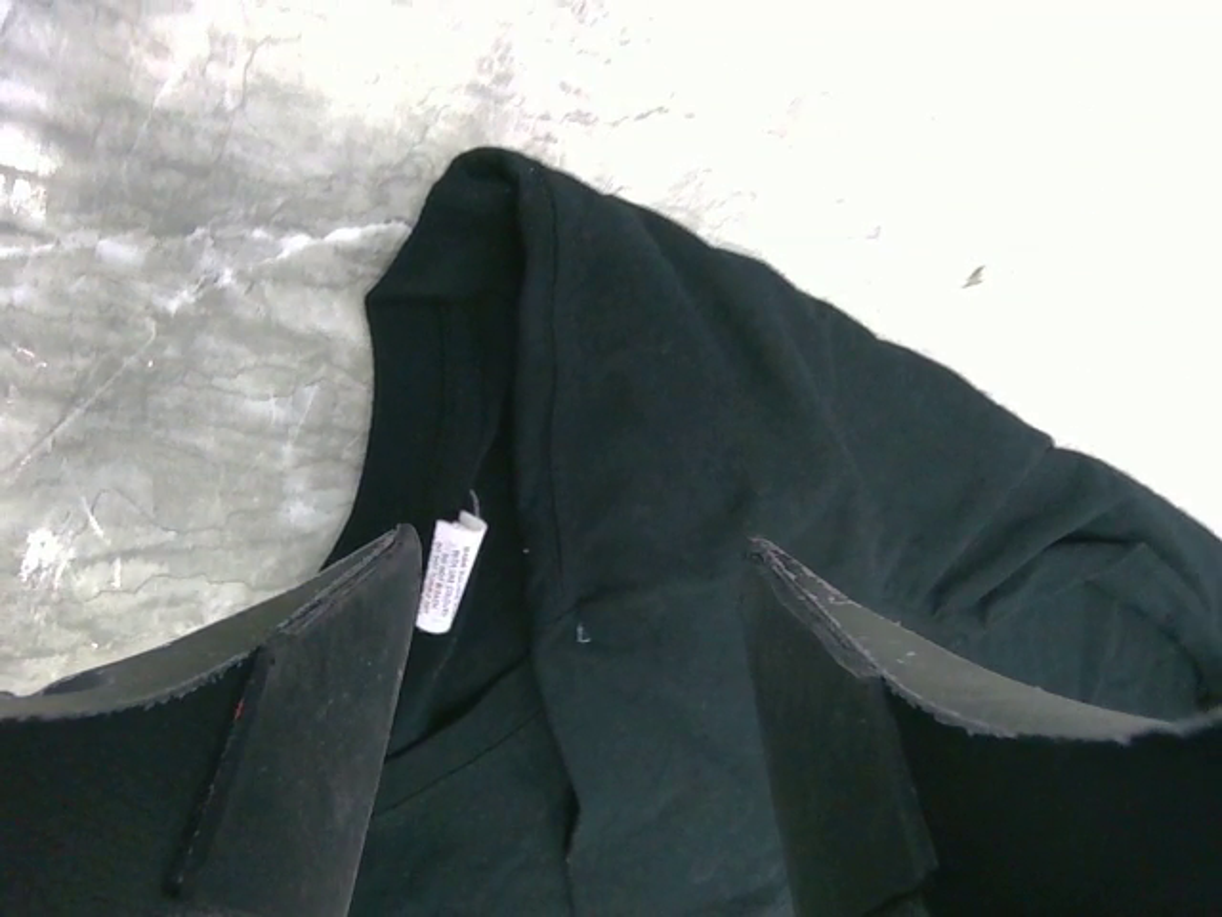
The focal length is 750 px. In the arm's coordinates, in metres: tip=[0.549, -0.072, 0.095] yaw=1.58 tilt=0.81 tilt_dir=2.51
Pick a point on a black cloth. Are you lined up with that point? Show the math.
Black cloth: at (646, 405)
Where the gripper would land if lowered straight down: (463, 476)
Offset right in the picture ~ 0.059 m
Offset up in the picture ~ 0.014 m
Picture right, in the arm's axes = (cos(yaw), sin(yaw)) = (cos(1.58), sin(1.58)) = (-0.009, 1.000)
Picture up, in the arm's axes = (-sin(yaw), cos(yaw)) = (-1.000, -0.009)
Move = offset right * picture right + offset up * picture up = 0.059 * (-0.009, 1.000) + 0.014 * (-1.000, -0.009) = (-0.015, 0.059) m
Goal = tip + move = (0.549, -0.072) + (-0.015, 0.059) = (0.534, -0.013) m
Distance to move = sqrt((-0.015)**2 + 0.059**2) = 0.061 m
Lined up (within 0.02 m)? 0.061 >= 0.02, so no
